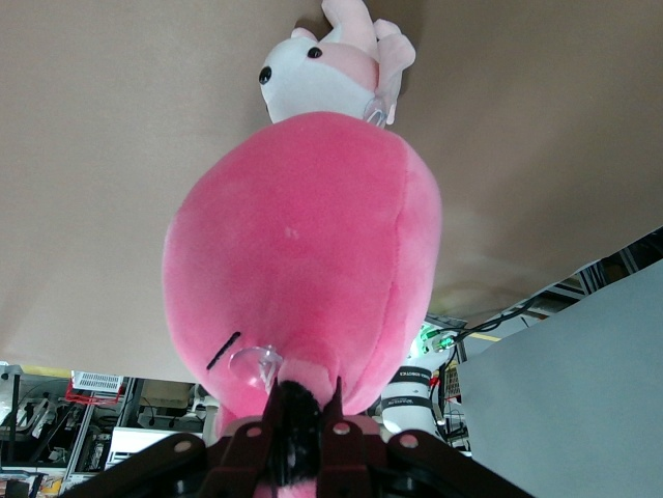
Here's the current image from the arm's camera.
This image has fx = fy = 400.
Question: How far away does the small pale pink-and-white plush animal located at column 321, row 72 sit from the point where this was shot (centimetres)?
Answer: Approx. 30.5 cm.

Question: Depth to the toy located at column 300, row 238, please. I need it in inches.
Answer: Approx. 6.4 in.

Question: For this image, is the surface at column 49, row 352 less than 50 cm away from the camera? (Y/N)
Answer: N.

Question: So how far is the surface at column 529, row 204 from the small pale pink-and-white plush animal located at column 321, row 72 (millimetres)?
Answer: Approx. 469 mm.

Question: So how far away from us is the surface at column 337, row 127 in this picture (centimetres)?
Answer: Approx. 19.0 cm.

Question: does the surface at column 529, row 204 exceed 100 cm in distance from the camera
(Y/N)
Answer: N.

